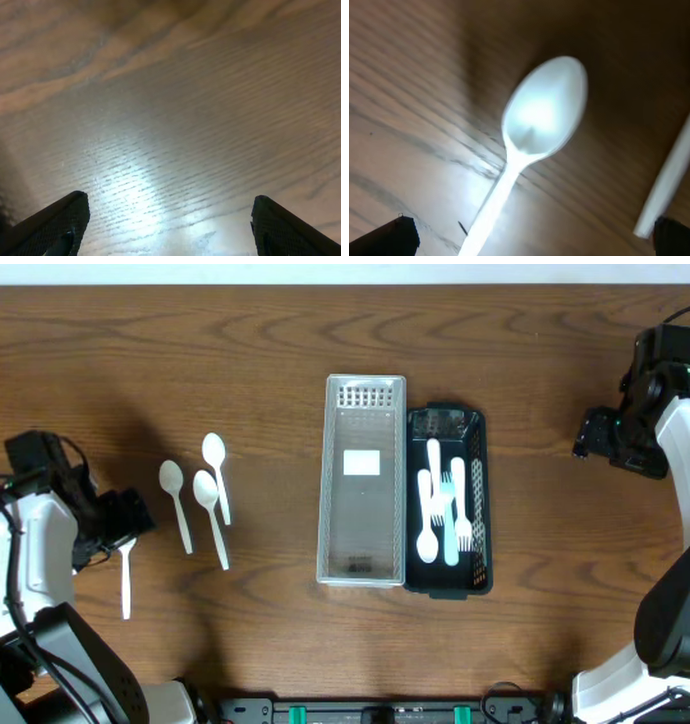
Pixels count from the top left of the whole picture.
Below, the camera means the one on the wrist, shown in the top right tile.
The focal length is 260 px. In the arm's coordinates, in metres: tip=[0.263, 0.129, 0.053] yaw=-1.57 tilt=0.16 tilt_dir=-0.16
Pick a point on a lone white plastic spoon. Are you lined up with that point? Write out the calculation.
Lone white plastic spoon: pixel (542, 113)
Where the gripper would land: (528, 165)
Offset right in the picture ~ 0.008 m
Offset up in the picture ~ 0.033 m
Picture right, in the arm's axes = (cos(yaw), sin(yaw)) = (cos(-1.57), sin(-1.57)) = (0.001, -1.000)
Picture up, in the arm's axes = (-sin(yaw), cos(yaw)) = (1.000, 0.001)
Move = offset right * picture right + offset up * picture up = 0.008 * (0.001, -1.000) + 0.033 * (1.000, 0.001) = (0.033, -0.008) m
Target = tip + move = (0.263, 0.129) + (0.033, -0.008) = (0.296, 0.121) m
Distance to move = sqrt(0.033**2 + (-0.008)**2) = 0.034 m
Lined up (within 0.02 m)? 0.034 >= 0.02, so no
